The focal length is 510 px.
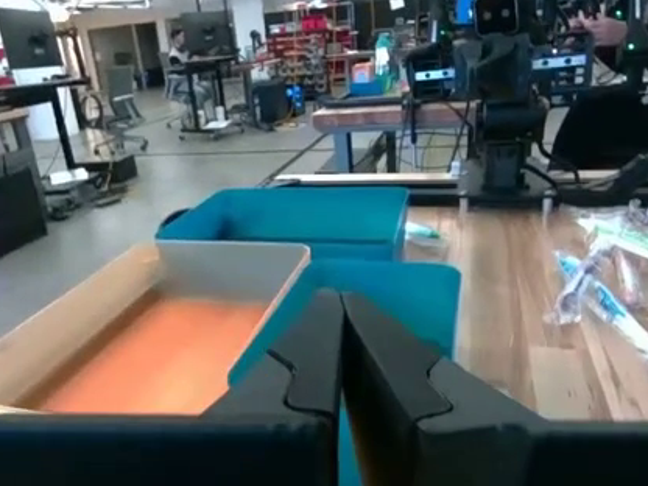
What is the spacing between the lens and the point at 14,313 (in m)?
2.43

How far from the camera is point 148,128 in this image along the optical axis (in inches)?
238.68

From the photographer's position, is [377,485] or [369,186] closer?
[377,485]

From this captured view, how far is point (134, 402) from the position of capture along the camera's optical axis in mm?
368

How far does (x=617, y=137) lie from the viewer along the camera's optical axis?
7.262 feet

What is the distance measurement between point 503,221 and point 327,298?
0.58 m

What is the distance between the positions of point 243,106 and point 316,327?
6.38 m

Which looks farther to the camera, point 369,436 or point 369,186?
point 369,186

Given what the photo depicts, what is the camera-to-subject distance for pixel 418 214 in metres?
0.70

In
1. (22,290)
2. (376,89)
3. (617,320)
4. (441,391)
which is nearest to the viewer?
(441,391)

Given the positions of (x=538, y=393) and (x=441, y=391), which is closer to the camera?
(x=441, y=391)

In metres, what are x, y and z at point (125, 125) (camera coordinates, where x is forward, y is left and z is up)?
(5.731, 2.325, 1.375)

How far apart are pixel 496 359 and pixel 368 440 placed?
332mm

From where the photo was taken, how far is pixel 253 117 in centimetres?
619.0

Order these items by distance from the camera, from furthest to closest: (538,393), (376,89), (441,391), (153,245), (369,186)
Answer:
(376,89) > (369,186) > (153,245) > (538,393) > (441,391)

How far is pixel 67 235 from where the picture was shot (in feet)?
11.26

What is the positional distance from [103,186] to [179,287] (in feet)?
14.45

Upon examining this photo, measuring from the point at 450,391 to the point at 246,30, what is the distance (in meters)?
6.26

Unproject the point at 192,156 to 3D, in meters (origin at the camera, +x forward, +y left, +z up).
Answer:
(5.195, 1.383, 0.905)

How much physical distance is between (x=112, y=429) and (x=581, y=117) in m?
2.59

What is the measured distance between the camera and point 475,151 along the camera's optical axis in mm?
801

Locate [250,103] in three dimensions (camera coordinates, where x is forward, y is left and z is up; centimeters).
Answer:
(596.4, 89.2, 166.7)

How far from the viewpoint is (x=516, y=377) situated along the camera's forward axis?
362mm
